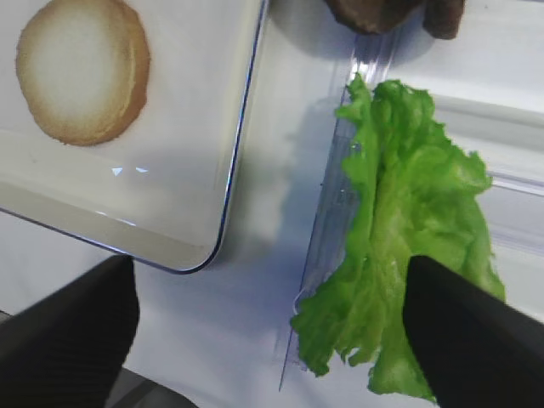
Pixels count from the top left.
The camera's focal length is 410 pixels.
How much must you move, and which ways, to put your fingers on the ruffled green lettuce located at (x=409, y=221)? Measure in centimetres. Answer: 4.7 cm right, 0.7 cm up, 2.3 cm forward
